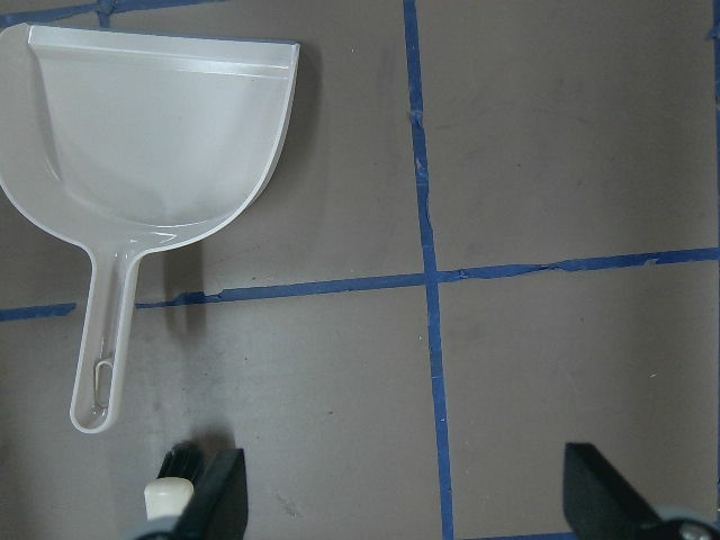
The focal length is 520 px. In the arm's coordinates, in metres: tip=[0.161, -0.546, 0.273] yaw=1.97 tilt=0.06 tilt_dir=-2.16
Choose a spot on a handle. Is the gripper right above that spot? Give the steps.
Handle: at (110, 298)
Spot straight below the gripper: (389, 319)
Offset right in the picture ≈ -0.199 m
Offset up in the picture ≈ 0.030 m
Picture right, in the arm's axes = (cos(yaw), sin(yaw)) = (cos(1.97), sin(1.97)) = (-0.389, 0.921)
Picture up, in the arm's axes = (-sin(yaw), cos(yaw)) = (-0.921, -0.389)
Move = offset right × picture right + offset up × picture up = -0.199 × (-0.389, 0.921) + 0.030 × (-0.921, -0.389) = (0.050, -0.195) m
Target = tip + move = (0.161, -0.546) + (0.050, -0.195) = (0.211, -0.741) m
Distance to move = √(0.050² + (-0.195)²) = 0.201 m
Lined up (within 0.02 m)? 0.201 ≥ 0.02, so no
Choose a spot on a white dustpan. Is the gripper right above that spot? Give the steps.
White dustpan: at (141, 140)
Spot straight below the gripper: (389, 319)
Offset right in the picture ≈ -0.197 m
Offset up in the picture ≈ 0.153 m
Picture right, in the arm's axes = (cos(yaw), sin(yaw)) = (cos(1.97), sin(1.97)) = (-0.389, 0.921)
Picture up, in the arm's axes = (-sin(yaw), cos(yaw)) = (-0.921, -0.389)
Move = offset right × picture right + offset up × picture up = -0.197 × (-0.389, 0.921) + 0.153 × (-0.921, -0.389) = (-0.064, -0.241) m
Target = tip + move = (0.161, -0.546) + (-0.064, -0.241) = (0.097, -0.787) m
Distance to move = √((-0.064)² + (-0.241)²) = 0.249 m
Lined up (within 0.02 m)? 0.249 ≥ 0.02, so no
